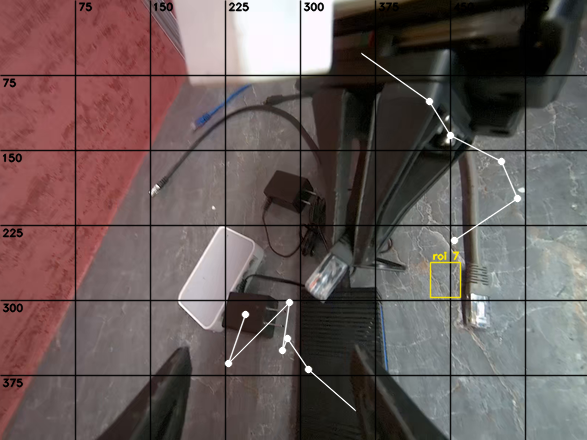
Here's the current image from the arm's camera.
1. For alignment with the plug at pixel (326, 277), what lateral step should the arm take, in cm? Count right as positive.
2.9
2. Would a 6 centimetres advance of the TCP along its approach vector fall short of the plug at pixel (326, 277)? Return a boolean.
False
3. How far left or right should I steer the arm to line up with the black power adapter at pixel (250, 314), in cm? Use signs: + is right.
-1.7
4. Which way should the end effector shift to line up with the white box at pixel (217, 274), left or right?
left
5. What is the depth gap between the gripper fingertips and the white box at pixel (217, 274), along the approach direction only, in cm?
17.3
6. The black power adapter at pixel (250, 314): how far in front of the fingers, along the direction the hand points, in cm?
11.8
